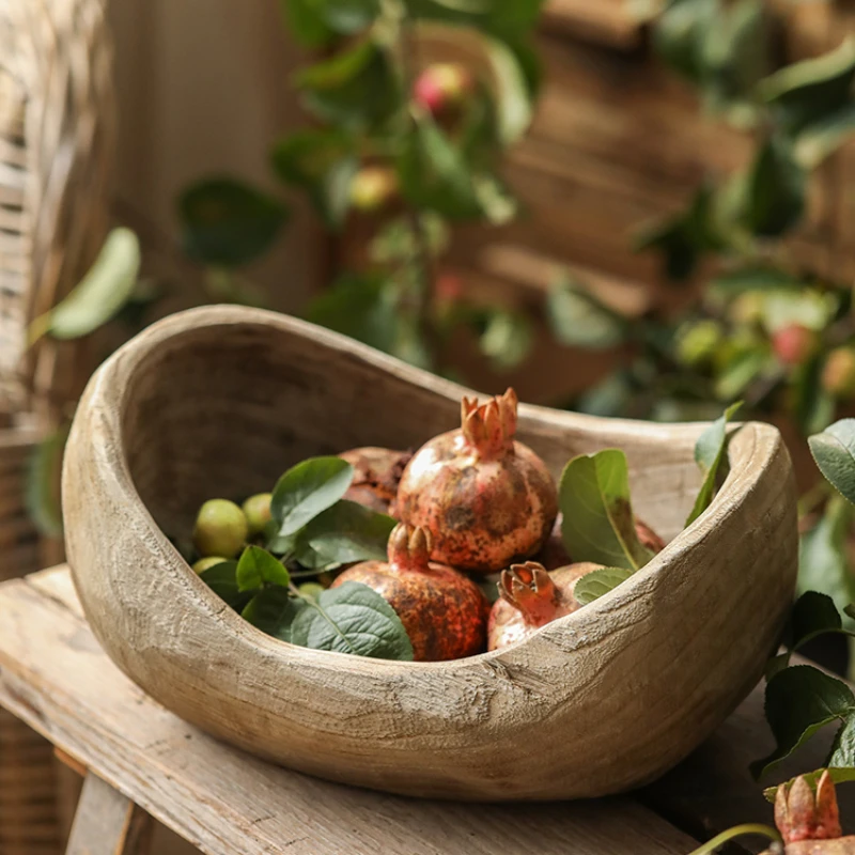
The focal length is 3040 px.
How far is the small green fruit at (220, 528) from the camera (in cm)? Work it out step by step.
Endpoints: (220, 498), (220, 557)
Actual size ≈ 2.9 cm
Size in the image = 557 − 498 = 59 px
Depth = focal length × actual size ÷ size in the image = 3040 × 2.9 ÷ 59 = 149.4 cm
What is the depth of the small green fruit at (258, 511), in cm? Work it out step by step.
Endpoints: (256, 494), (256, 534)
Actual size ≈ 2.0 cm
Size in the image = 534 − 494 = 40 px
Depth = focal length × actual size ÷ size in the image = 3040 × 2.0 ÷ 40 = 152.0 cm
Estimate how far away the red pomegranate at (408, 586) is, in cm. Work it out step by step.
Endpoints: (386, 545), (483, 651)
Actual size ≈ 6.8 cm
Size in the image = √((483 − 386)² + (651 − 545)²) = 144 px
Depth = focal length × actual size ÷ size in the image = 3040 × 6.8 ÷ 144 = 143.6 cm
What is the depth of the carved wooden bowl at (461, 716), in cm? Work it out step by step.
Endpoints: (64, 477), (780, 639)
Actual size ≈ 33.8 cm
Size in the image = √((780 − 64)² + (639 − 477)²) = 734 px
Depth = focal length × actual size ÷ size in the image = 3040 × 33.8 ÷ 734 = 140.0 cm
